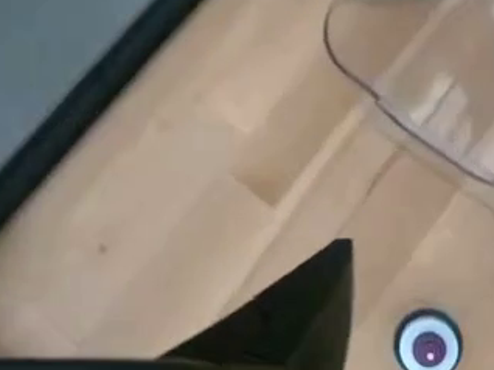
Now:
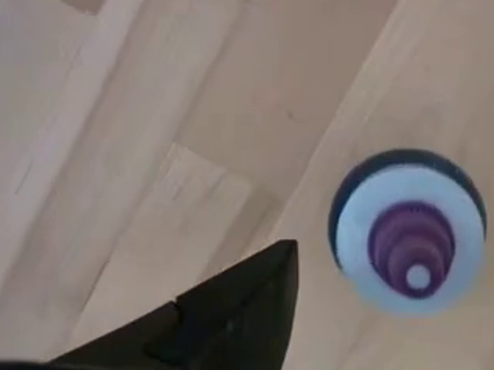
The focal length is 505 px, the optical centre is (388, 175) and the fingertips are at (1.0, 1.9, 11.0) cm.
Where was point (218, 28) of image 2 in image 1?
[337, 223]
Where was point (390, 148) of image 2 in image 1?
[419, 306]
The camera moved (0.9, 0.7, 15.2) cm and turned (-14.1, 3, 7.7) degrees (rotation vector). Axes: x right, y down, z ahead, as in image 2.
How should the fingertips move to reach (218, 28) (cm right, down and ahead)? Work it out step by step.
In image 1: (337, 223)
Lens distortion: small
With the camera's turn undone = (337, 223) rotated by (14.1, -3, -7.7) degrees = (308, 107)
Parallax in x = 308 - 218 = 90 px
Pixels from centre = 308 - 388 = -80 px
Depth = (focal length * move right - pixels from centre * move ahead) / parallax = (505 * 0.9 - (-80) * 15.2) / 90 = (454.5 - (-1216)) / 90 = 1670.5 / 90 = 18.6 cm
Right of the camera = (x - centre x) * depth / focal length = (218 - 388) * 18.6 / 505 = -6.3 cm
Down from the camera = (y - centre y) * depth / focal length = (28 - 175) * 18.6 / 505 = -5.4 cm
From the fingertips = (right, down, depth) - fingertips = (-6.3, -5.4, 18.6) - (1.0, 1.9, 11.0) = (-7.3, -7.3, 7.6) cm
Between the fingers? no
